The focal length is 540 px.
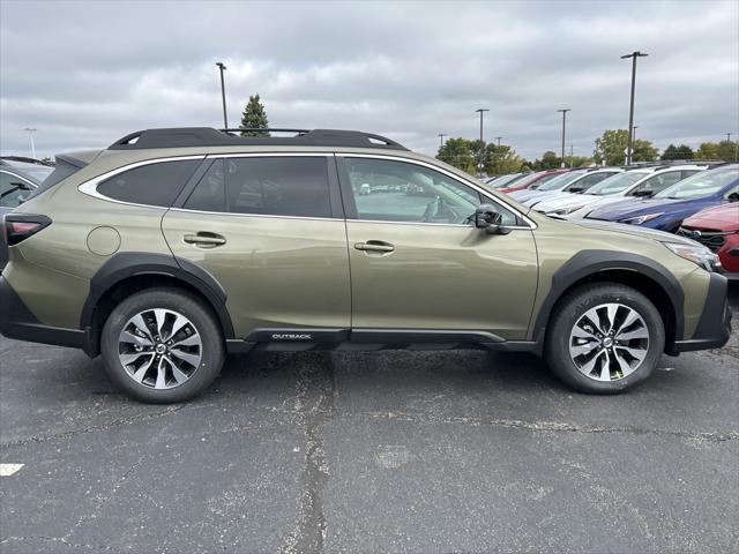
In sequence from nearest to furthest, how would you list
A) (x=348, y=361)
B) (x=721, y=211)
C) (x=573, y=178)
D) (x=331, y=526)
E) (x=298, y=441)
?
(x=331, y=526) → (x=298, y=441) → (x=348, y=361) → (x=721, y=211) → (x=573, y=178)

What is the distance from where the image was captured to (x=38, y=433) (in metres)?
3.33

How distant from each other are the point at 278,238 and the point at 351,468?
1.51 m

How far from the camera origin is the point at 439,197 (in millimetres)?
3707

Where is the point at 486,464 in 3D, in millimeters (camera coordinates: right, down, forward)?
(636, 1018, 2934)

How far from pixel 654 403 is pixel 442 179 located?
212 cm

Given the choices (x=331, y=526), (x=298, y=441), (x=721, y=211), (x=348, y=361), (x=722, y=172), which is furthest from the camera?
(x=722, y=172)

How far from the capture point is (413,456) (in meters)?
3.02

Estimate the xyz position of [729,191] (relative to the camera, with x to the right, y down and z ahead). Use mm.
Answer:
(5107, -1221, 7680)

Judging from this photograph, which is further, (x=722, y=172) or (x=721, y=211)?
(x=722, y=172)

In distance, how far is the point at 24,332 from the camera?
11.8ft

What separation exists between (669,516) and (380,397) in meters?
1.88

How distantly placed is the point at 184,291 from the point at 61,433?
1121mm

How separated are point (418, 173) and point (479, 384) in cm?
163

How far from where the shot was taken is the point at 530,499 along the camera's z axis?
2629 millimetres

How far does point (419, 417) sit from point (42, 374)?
9.91 feet

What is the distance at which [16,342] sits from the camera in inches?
201

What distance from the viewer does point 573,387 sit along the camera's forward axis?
3.80m

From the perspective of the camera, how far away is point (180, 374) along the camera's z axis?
11.9ft

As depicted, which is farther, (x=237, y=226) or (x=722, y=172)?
(x=722, y=172)

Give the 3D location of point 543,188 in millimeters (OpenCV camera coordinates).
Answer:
(5261, -2674, 16375)

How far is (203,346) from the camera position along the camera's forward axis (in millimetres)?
3615
